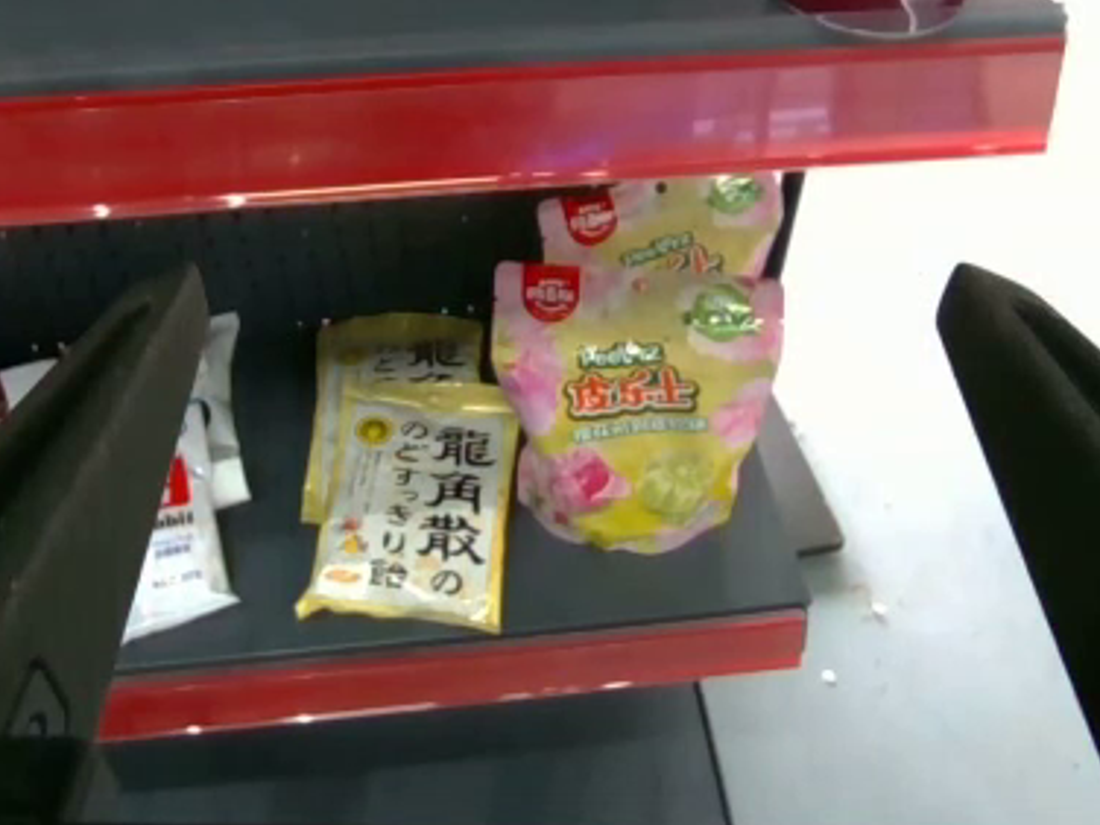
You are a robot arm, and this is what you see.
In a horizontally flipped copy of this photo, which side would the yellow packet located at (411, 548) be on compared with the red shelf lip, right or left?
Left.
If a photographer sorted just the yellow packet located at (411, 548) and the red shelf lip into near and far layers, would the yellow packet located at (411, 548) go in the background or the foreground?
The background.
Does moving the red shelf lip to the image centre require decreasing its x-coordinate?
No.
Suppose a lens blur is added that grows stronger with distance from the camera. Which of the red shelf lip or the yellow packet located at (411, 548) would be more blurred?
The yellow packet.
